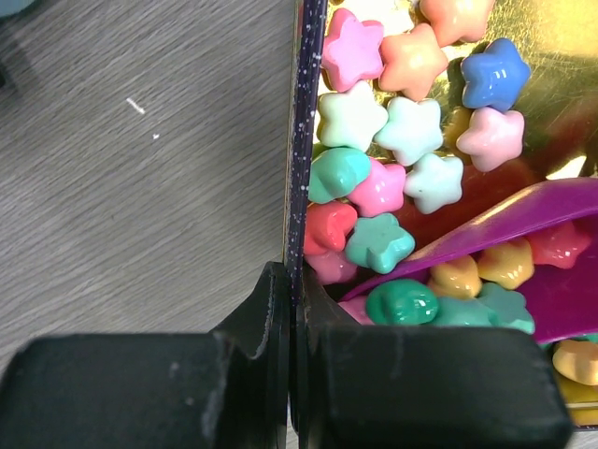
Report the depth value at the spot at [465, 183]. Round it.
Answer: 16cm.
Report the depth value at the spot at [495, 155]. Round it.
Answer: 15cm.
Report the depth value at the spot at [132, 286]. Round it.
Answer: 20cm.
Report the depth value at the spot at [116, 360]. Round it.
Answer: 3cm.
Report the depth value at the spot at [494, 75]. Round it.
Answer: 14cm.
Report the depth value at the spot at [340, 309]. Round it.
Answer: 10cm.
